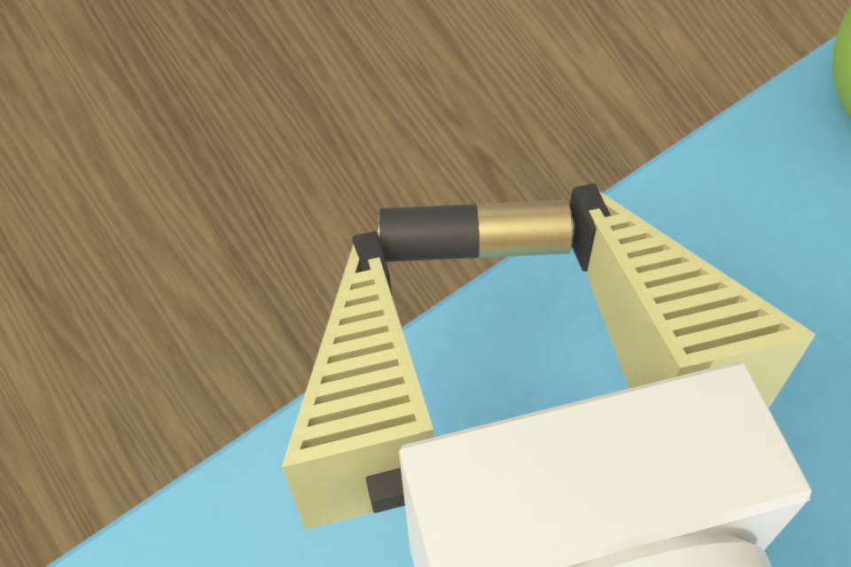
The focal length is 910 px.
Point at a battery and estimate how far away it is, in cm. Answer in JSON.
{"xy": [476, 230], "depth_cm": 23.4}
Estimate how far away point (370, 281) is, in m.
0.221
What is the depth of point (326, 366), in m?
0.202
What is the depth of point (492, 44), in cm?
130.3
